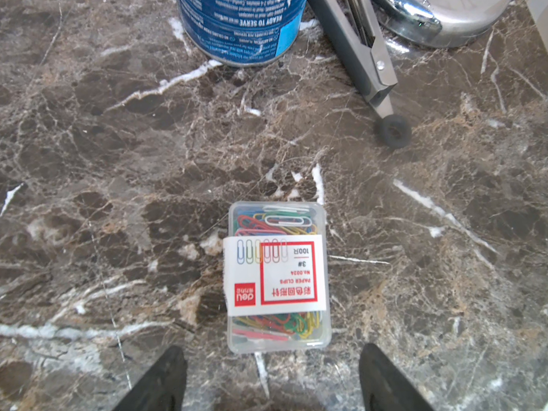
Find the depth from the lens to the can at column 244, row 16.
~14.3 centimetres
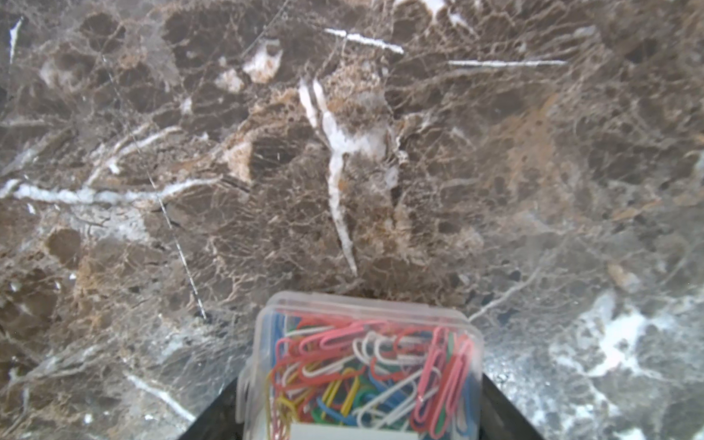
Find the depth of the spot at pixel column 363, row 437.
~7.7 centimetres
